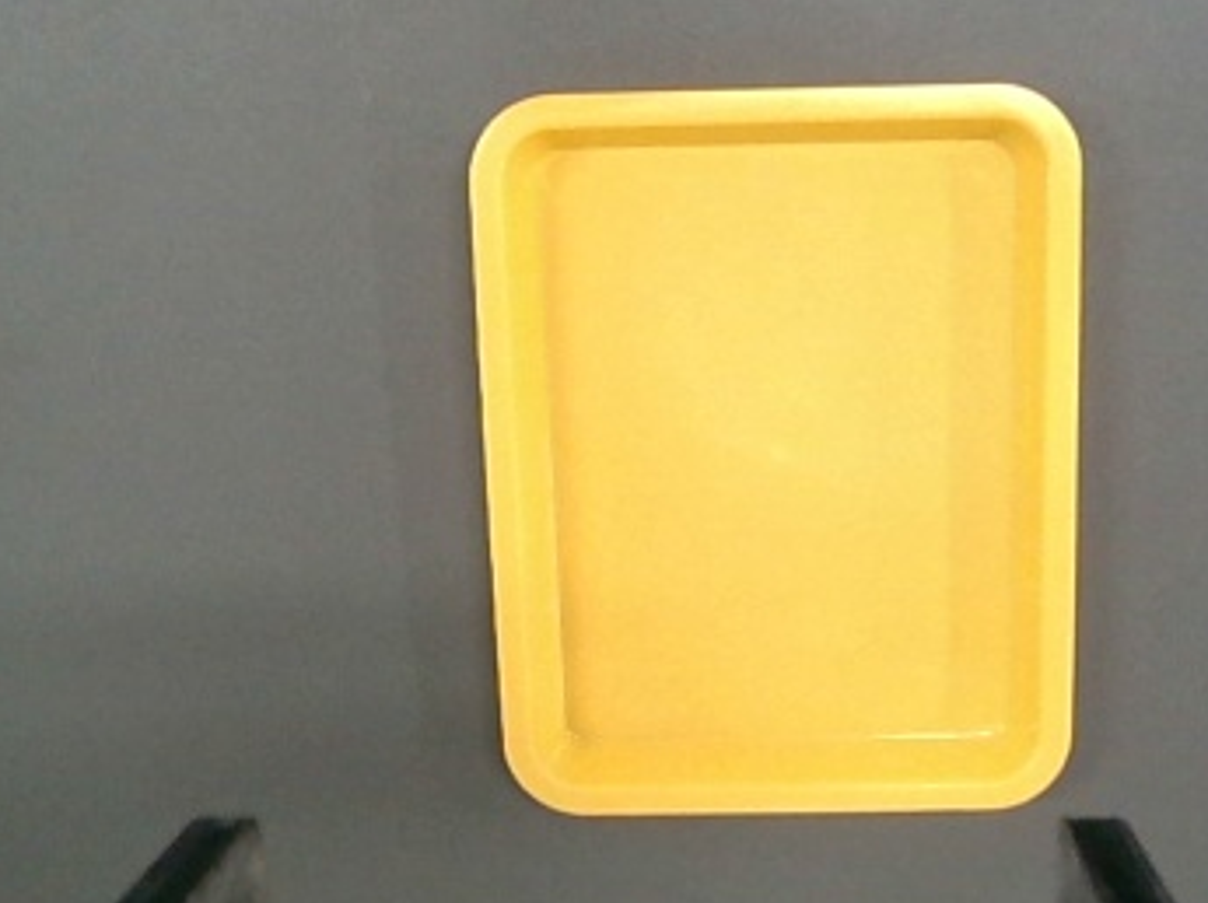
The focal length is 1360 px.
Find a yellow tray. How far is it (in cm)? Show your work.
Location: (779, 313)
Edge pixels: (777, 92), (777, 810)
Apparent size = 810 - 92 = 718 px
True size ≈ 33.3 cm
Depth = focal length · true size / apparent size = 1360 · 33.3 / 718 = 63.1 cm
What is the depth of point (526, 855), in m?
0.68
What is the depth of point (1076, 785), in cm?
66.0
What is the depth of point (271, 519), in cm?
65.0
